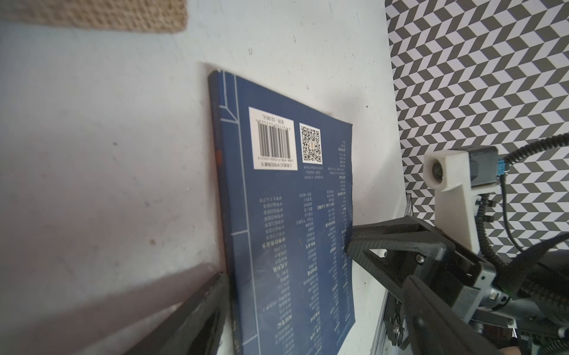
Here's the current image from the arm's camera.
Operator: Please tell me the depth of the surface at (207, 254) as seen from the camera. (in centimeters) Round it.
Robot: Roughly 9 cm.
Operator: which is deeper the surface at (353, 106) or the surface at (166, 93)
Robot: It would be the surface at (353, 106).
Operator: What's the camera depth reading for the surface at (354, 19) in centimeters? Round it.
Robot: Close to 30 cm.
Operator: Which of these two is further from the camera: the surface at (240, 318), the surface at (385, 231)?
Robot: Probably the surface at (385, 231).
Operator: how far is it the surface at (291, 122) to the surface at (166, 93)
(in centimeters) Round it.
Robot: roughly 8 cm
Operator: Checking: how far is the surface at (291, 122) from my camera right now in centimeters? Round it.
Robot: About 14 cm.
